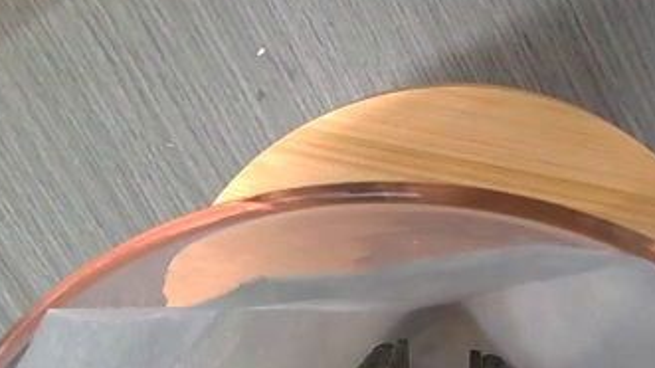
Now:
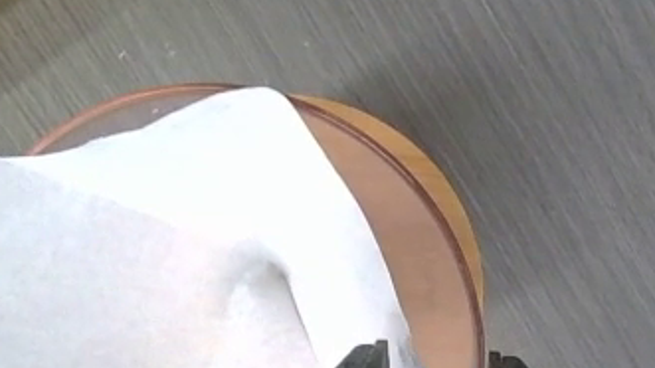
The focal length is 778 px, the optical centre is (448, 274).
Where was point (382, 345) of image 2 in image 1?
moved
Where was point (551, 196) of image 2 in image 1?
out of view
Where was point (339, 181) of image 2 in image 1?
moved
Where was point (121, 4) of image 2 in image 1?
out of view
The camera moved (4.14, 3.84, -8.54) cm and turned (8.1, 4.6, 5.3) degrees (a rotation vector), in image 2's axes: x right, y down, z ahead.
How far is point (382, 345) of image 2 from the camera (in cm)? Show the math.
Match in image 1: it moved, so can't triangulate
Depth ≈ 14.8 cm
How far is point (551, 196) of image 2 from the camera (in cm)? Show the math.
Match in image 1: out of view, so can't triangulate
Depth ≈ 37.4 cm
